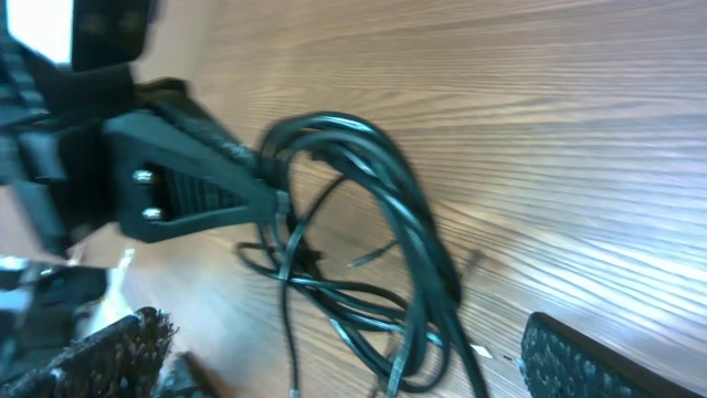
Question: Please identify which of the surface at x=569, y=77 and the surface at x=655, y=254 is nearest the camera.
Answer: The surface at x=655, y=254

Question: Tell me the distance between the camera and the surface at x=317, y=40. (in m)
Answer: 0.605m

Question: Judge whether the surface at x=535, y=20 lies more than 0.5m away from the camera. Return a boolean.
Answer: False

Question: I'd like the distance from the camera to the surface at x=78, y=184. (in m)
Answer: 0.154m

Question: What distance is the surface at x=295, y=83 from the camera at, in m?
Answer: 0.613m

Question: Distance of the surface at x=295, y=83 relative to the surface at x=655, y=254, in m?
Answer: 0.531m

